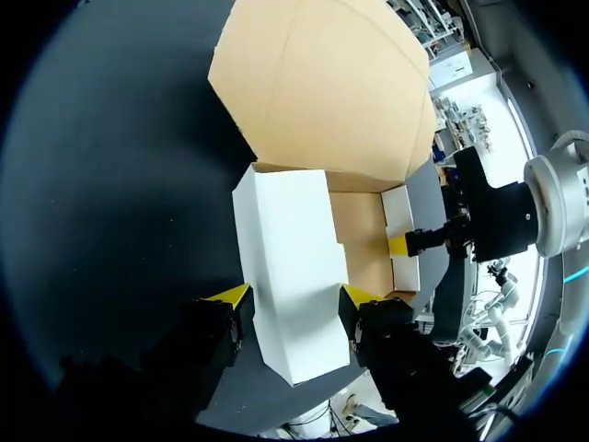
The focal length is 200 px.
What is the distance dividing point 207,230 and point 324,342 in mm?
105

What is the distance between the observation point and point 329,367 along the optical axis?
0.329 feet

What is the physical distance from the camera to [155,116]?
4.11 inches

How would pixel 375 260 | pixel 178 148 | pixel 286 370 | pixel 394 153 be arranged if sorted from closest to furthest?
pixel 286 370 → pixel 178 148 → pixel 394 153 → pixel 375 260

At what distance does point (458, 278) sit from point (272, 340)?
3.829 feet

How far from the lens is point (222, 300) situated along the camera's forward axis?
0.087 meters

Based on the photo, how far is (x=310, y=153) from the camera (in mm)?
125

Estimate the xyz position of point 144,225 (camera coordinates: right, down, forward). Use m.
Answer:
(-0.097, 0.006, 0.096)

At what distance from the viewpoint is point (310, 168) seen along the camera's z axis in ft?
0.435

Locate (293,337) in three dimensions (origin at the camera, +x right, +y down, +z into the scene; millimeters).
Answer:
(-2, 69, 95)

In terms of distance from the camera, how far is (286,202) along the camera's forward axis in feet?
0.358

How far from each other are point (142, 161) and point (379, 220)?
0.251 m

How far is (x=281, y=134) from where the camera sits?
0.352 ft

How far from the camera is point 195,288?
0.109 metres

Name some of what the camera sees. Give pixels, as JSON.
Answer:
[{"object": "black tabletop", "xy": [121, 184]}]

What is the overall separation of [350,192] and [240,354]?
0.186 metres

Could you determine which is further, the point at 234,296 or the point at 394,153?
the point at 394,153

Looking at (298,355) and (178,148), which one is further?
(178,148)
